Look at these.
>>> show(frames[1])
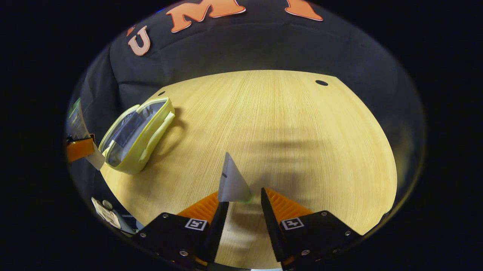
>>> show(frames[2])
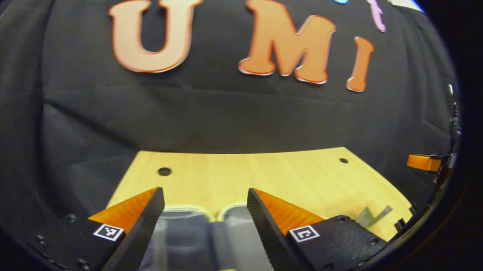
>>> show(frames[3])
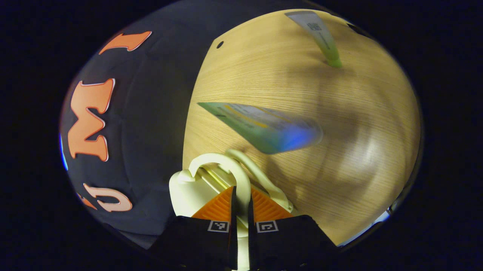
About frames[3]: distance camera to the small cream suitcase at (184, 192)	16.7 cm
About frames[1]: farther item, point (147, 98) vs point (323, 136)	point (147, 98)
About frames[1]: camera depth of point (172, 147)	26.6 cm
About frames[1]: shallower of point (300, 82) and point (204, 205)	point (204, 205)
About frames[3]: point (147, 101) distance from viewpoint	37.1 cm
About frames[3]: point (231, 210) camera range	9.6 cm
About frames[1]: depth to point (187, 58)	46.2 cm
